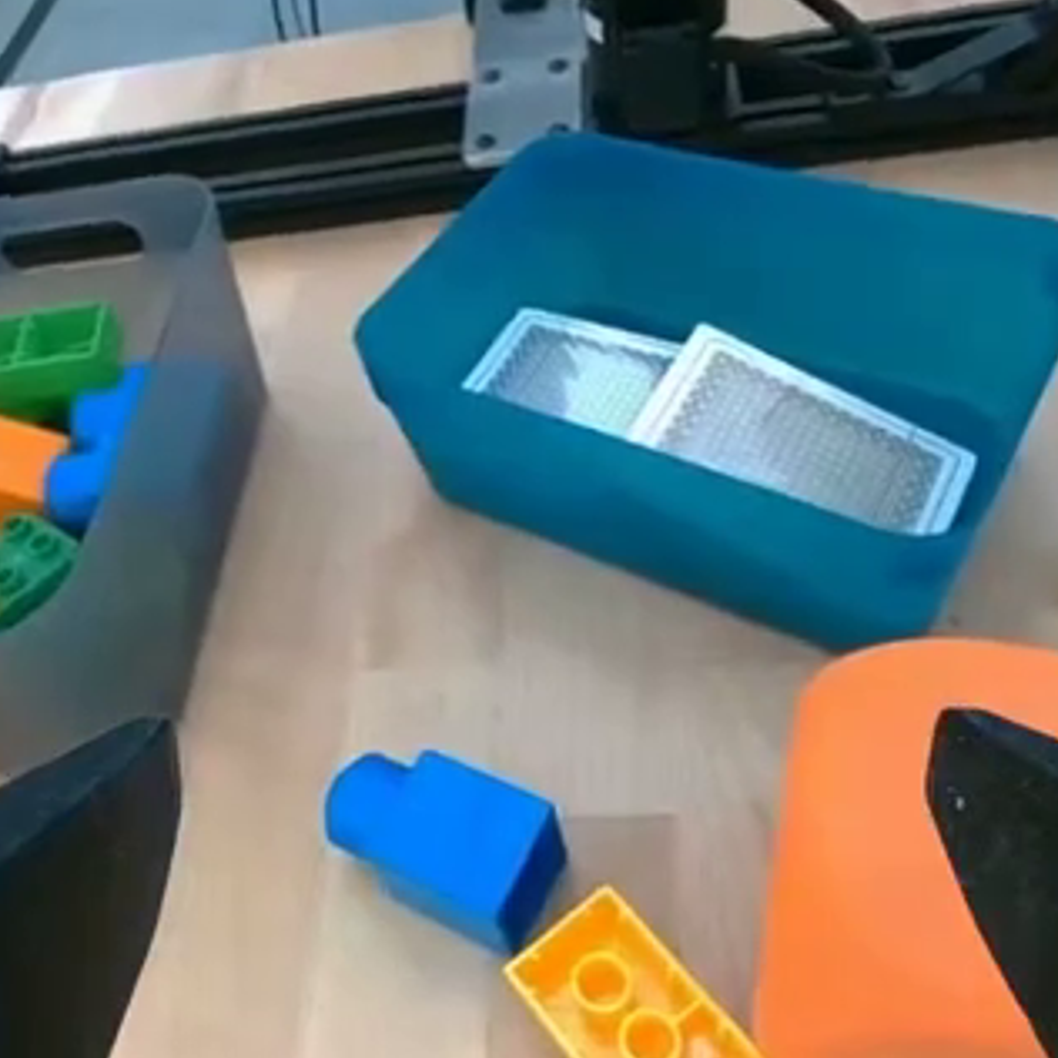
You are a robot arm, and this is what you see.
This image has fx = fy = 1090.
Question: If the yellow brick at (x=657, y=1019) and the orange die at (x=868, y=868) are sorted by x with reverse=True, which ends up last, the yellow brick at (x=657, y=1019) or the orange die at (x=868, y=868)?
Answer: the yellow brick

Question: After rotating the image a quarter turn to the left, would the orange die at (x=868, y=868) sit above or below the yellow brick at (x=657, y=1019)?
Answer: above

